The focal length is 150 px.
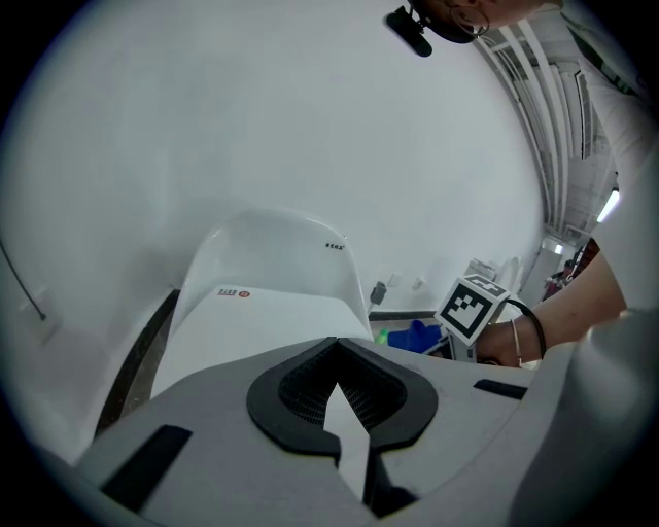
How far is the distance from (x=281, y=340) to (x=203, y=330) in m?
0.136

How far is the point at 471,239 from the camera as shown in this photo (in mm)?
1046

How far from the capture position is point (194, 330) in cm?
19.5

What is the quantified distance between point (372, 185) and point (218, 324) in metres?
0.753

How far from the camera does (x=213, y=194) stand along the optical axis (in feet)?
1.683

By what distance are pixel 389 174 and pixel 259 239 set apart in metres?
0.664

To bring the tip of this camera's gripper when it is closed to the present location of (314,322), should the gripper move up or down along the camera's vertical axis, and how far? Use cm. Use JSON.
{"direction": "down", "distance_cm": 7.1}

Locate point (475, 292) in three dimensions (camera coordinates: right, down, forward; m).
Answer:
(0.167, 0.035, 0.142)

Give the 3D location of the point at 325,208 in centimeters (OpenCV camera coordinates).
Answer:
(-2.6, -24.0, 66.5)

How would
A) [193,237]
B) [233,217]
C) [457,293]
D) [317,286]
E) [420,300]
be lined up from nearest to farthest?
[457,293] < [233,217] < [317,286] < [193,237] < [420,300]

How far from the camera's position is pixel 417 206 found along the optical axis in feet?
2.555

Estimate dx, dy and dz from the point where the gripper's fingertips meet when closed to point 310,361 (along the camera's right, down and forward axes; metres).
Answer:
(-0.019, 0.000, -0.035)

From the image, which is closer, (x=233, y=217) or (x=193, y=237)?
(x=233, y=217)

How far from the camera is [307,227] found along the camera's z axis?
1.256 feet

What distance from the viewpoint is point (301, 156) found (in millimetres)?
545

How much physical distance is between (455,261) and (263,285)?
4.601 feet

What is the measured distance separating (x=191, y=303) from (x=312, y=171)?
60.3 cm

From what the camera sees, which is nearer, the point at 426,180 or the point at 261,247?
the point at 261,247

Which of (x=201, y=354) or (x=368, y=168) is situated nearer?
(x=201, y=354)

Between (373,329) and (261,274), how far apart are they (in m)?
0.912

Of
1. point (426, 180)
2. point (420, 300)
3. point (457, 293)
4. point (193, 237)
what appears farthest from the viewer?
point (420, 300)

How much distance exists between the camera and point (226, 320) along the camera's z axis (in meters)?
0.235

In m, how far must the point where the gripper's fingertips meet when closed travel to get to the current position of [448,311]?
0.152

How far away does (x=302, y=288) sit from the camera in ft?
1.312

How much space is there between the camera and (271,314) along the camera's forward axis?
28.4 centimetres

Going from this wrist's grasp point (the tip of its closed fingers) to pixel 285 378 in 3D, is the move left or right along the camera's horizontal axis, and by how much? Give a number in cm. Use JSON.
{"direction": "left", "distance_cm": 2.9}

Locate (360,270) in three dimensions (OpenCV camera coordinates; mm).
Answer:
(163, 43, 858)
